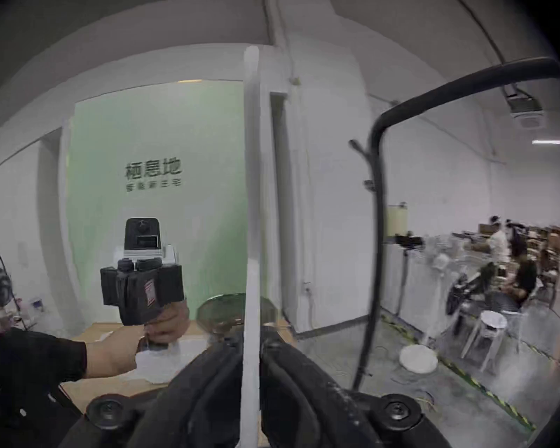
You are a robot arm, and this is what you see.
Can you tell if the spot at column 177, row 77 is closer to the camera than the spot at column 108, row 122?
=> nope
Please compute the straight-line distance between the spot at column 309, row 268 and the spot at column 90, row 233. Round it.
=> 5 feet
Length of the straight line joining the spot at column 108, row 122 and the spot at column 177, row 77? Round it.
=> 3 feet
The spot at column 415, row 177: how much farther than the spot at column 309, row 268? Round it.
=> 4 feet
depth of the spot at column 419, row 291
Round it.
=> 6 feet
What's the depth to the spot at column 307, row 137? Round it.
=> 5 feet
Say whether the spot at column 90, row 233 is located less than 1.3 feet from the camera that shot this.
=> nope
